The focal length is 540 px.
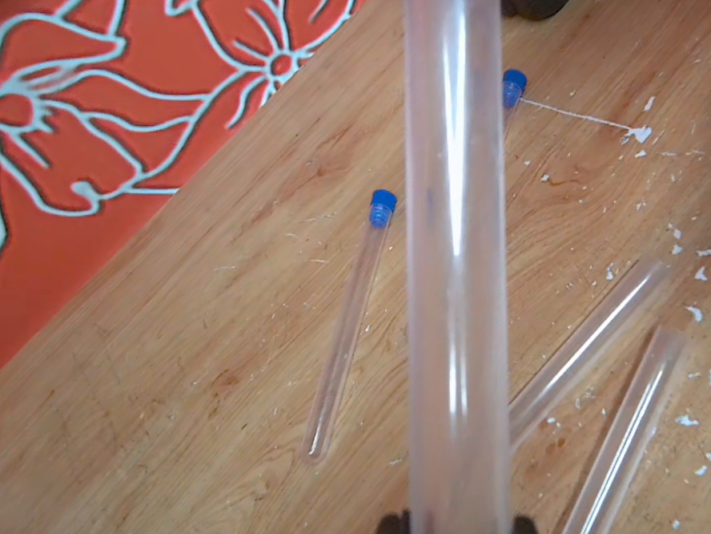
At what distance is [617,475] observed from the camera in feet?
0.665

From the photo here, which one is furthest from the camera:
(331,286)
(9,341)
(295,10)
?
(9,341)

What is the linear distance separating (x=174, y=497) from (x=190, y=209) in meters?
0.253

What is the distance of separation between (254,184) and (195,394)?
6.88 inches

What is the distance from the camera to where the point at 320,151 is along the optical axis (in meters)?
0.453

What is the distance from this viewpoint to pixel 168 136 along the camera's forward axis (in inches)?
22.46

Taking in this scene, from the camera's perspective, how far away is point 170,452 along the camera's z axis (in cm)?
37.8

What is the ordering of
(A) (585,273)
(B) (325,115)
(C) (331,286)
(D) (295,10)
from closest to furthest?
(A) (585,273), (C) (331,286), (B) (325,115), (D) (295,10)

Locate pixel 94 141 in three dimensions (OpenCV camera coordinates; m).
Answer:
(-0.228, -0.108, 0.547)

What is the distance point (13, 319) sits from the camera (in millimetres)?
592

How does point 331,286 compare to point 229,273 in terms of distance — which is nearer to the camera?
point 331,286

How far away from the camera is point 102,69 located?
0.522m

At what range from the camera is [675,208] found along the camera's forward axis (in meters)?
0.239

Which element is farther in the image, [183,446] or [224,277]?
[224,277]

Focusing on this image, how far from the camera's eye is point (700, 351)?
203 mm

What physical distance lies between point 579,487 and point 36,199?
1.707ft

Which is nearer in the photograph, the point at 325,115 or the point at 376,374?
the point at 376,374

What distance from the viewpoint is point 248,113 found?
590 millimetres

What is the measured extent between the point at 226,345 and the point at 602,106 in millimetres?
288

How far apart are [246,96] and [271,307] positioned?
0.897ft

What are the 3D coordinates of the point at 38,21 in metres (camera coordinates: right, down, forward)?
(-0.246, -0.186, 0.489)

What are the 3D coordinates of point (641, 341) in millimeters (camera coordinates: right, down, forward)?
(127, 31, 220)

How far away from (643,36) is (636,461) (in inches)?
9.55
